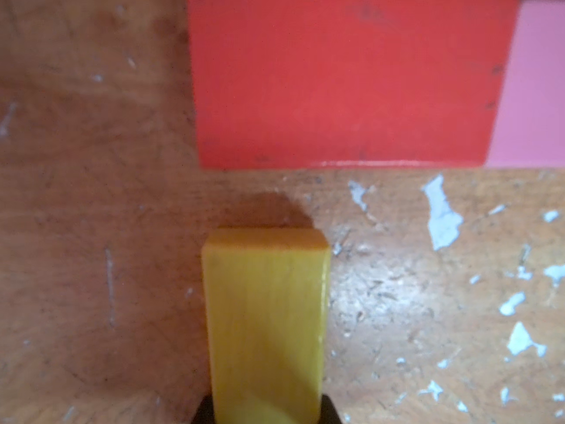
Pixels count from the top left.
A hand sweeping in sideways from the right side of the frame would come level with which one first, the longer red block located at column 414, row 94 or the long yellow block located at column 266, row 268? the longer red block
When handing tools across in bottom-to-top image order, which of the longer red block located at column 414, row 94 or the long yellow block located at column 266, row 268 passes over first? the long yellow block
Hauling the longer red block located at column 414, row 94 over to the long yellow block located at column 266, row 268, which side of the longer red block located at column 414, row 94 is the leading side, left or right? left
